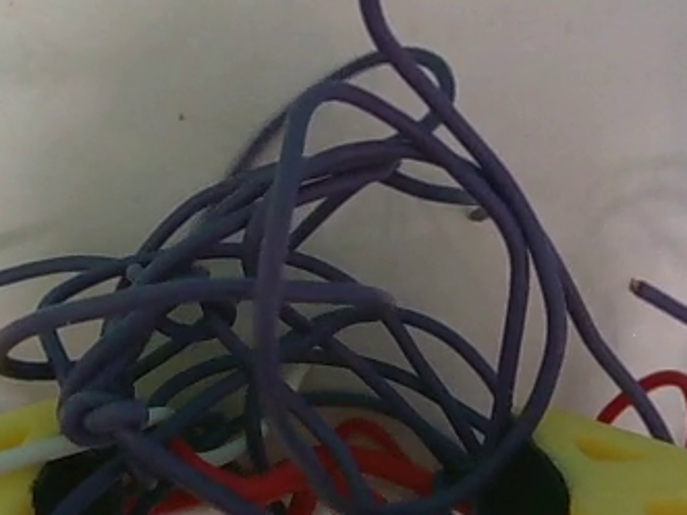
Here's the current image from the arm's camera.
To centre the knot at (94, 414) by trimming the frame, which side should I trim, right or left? right
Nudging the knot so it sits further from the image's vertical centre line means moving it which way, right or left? left
